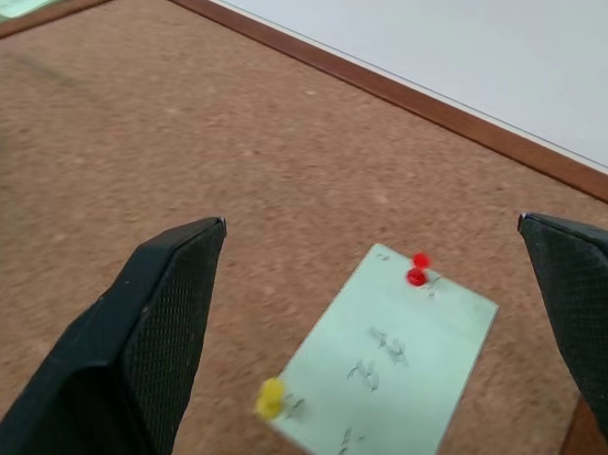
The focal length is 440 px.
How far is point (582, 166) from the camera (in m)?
0.204
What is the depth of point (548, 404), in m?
0.132
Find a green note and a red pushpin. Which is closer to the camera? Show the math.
Green note: at (386, 363), depth ≈ 13.9 cm
Red pushpin: at (419, 269), depth ≈ 16.2 cm
Comparison: 13.9 < 16.2
Closer: green note
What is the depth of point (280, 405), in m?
0.129
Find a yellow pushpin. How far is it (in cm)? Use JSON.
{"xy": [269, 398], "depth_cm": 12.0}
